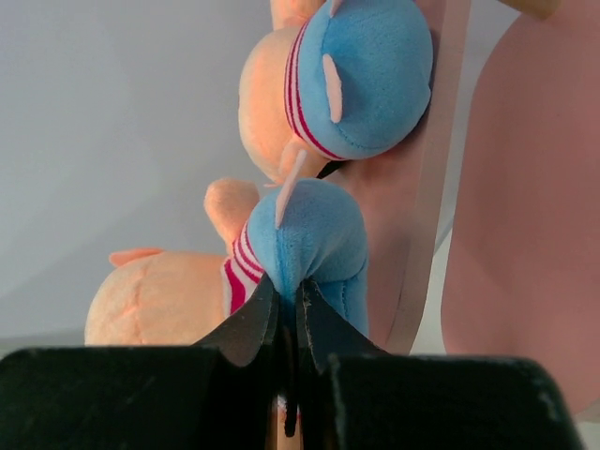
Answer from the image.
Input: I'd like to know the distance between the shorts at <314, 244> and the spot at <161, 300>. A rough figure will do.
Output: It's about 0.08 meters.
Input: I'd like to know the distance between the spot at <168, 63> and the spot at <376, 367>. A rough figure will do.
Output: It's about 0.58 meters.
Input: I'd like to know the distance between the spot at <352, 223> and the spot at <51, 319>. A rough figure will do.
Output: It's about 0.82 meters.
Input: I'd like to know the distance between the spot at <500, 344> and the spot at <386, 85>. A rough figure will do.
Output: It's about 0.25 meters.
